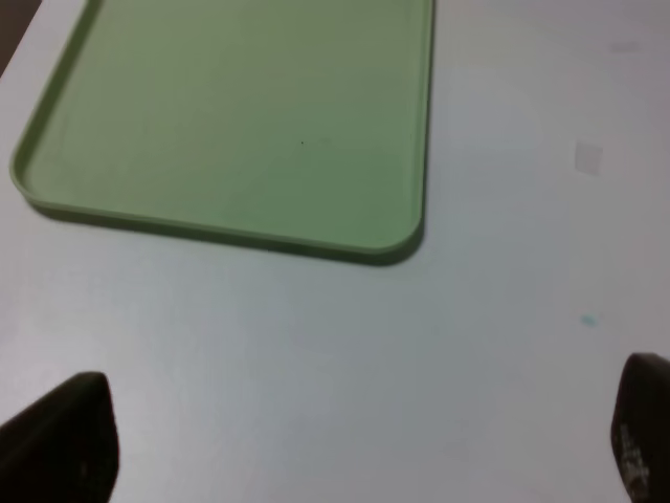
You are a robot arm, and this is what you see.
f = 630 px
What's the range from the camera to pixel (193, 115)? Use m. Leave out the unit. 0.459
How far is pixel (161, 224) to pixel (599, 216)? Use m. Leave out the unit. 0.296
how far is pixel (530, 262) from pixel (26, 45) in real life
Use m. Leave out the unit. 0.399
